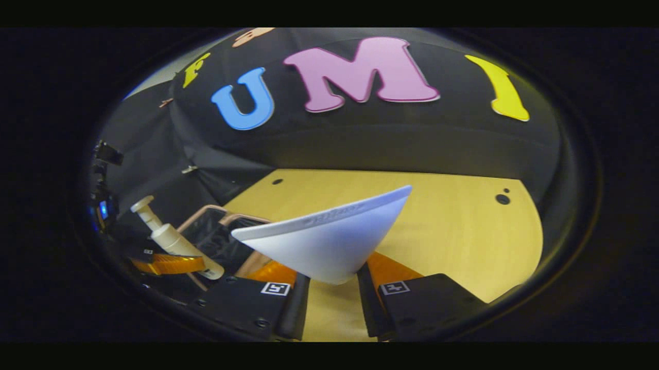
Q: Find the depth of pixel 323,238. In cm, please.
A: 6.6
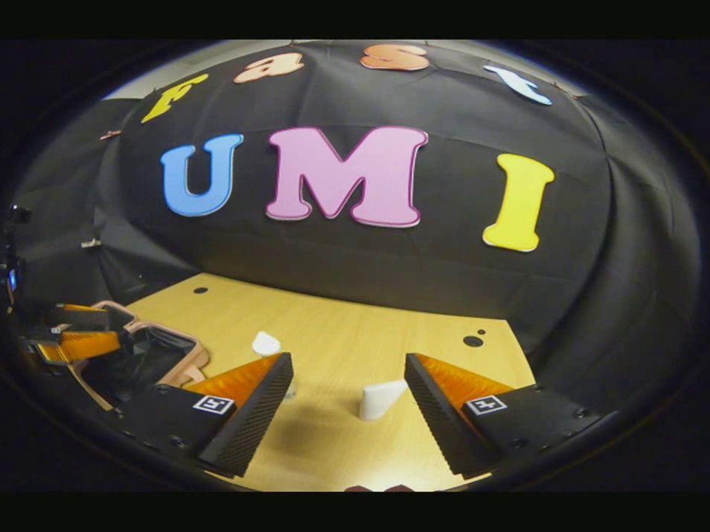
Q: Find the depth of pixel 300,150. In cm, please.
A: 46.6
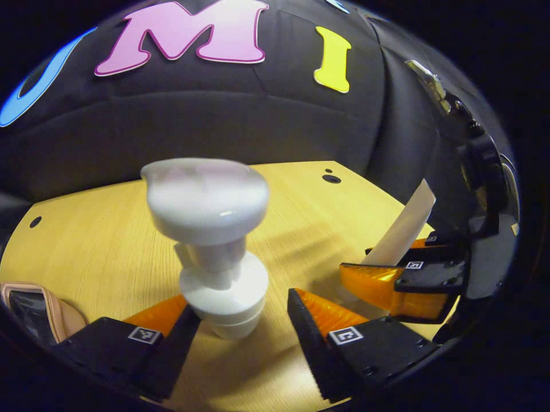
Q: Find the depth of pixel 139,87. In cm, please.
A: 21.8
